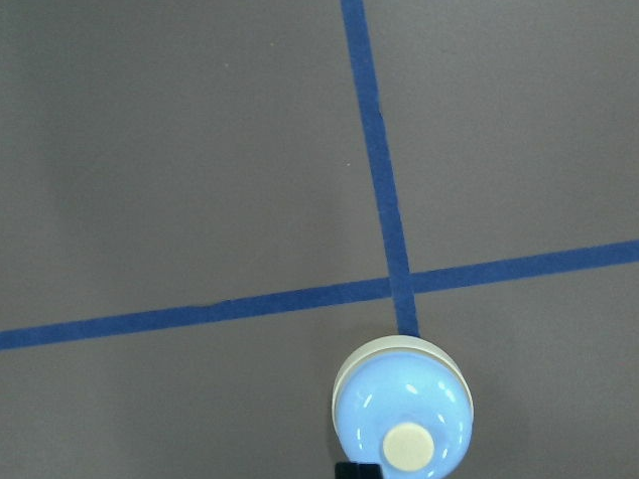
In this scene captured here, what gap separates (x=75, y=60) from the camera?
8.76 inches

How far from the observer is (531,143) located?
210 mm

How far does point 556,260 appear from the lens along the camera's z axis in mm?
214

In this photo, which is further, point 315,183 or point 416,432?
point 315,183

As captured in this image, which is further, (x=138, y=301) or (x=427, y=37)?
(x=138, y=301)

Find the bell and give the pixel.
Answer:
(403, 413)

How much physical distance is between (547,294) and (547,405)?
0.054 meters

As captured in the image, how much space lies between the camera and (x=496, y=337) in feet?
0.723

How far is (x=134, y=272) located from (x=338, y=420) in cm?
12.1

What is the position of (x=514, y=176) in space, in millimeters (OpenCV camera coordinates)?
(89, -29, 212)

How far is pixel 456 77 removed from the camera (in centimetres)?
21.0

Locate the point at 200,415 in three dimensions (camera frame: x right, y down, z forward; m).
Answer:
(-0.060, 0.089, 0.236)

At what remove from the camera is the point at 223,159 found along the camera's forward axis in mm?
222

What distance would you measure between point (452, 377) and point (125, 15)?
223mm

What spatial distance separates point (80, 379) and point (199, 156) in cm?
13.1

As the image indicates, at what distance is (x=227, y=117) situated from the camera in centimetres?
22.0

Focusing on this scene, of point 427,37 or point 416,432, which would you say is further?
point 427,37

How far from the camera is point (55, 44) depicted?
222 mm
